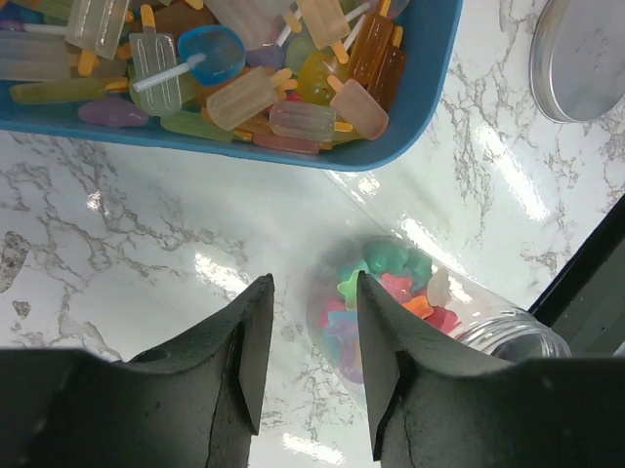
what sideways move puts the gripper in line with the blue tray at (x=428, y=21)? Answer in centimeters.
4.7 cm to the right, roughly.
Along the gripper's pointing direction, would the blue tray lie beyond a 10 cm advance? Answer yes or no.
no
